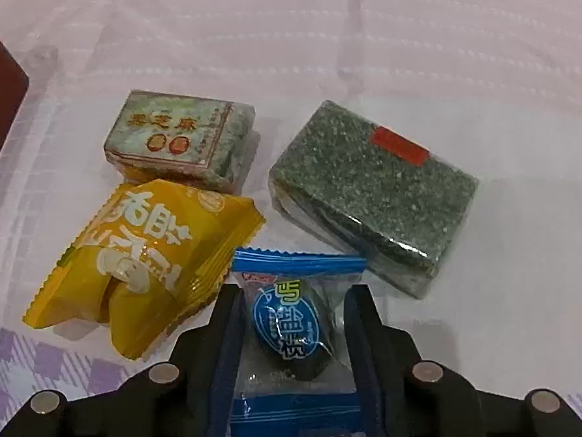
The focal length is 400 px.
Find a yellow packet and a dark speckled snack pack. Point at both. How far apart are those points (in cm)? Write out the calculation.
Yellow packet: pixel (152, 258), depth ≈ 10.7 cm
Dark speckled snack pack: pixel (352, 181), depth ≈ 11.9 cm
Gap in the image plane ≈ 6.1 cm
Depth gap = 11.9 − 10.7 = 1.2 cm
Distance = √(gap in the image plane² + depth gap²) = √(6.1² + 1.2²) = 6.2 cm
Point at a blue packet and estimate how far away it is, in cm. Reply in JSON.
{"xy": [293, 390], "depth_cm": 9.6}
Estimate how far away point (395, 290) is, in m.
0.130
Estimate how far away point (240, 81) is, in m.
0.174
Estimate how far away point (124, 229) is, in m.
0.109
